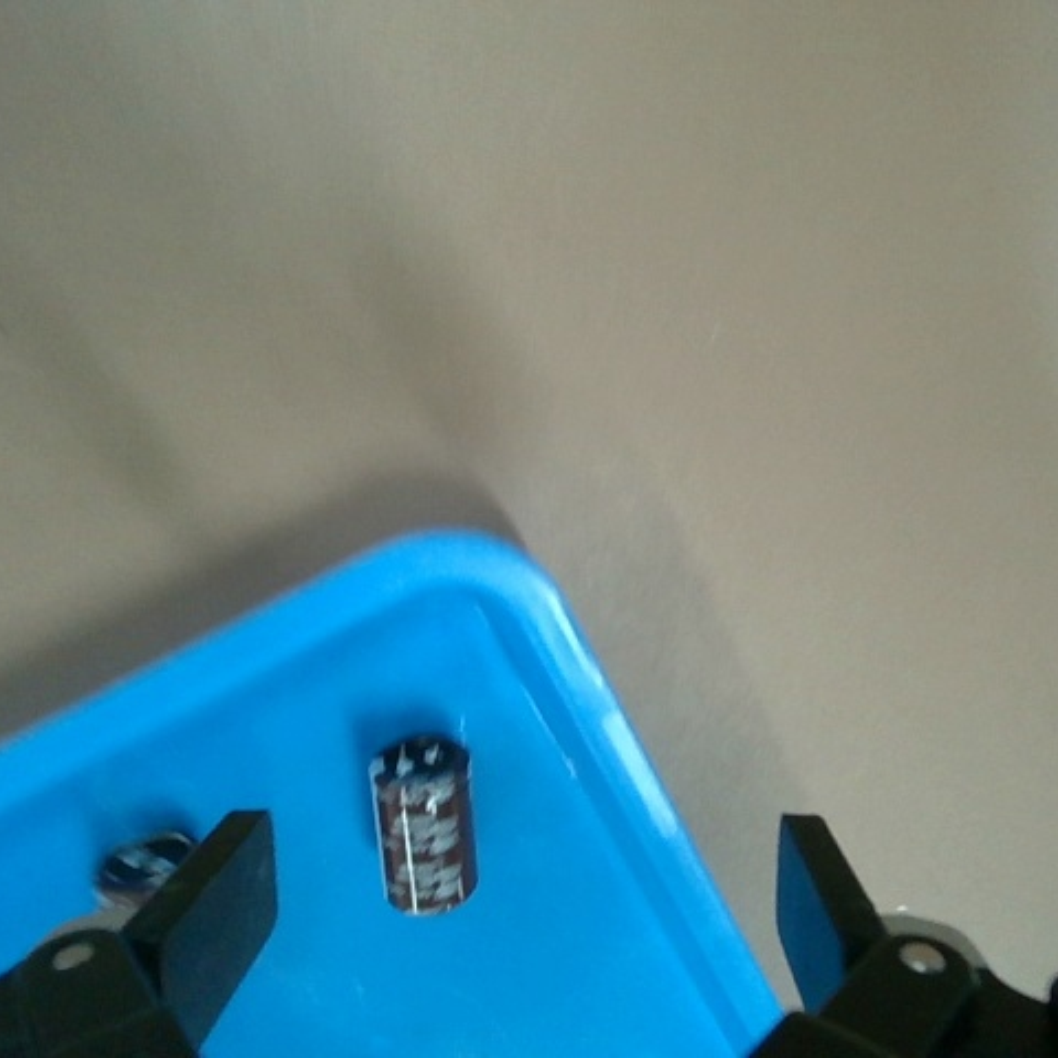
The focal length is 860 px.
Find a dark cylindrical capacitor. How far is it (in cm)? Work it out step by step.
Position in the image: (419, 772)
Endpoints: (417, 737), (430, 913)
Size in pixels = sqrt((430 - 417)**2 + (913 - 737)**2) = 176 px
Physical size ~ 5.3 cm
Depth = focal length * physical size / size in pixels = 860 * 5.3 / 176 = 25.9 cm
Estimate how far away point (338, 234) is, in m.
0.23
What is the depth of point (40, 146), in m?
0.21
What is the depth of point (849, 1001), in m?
0.10
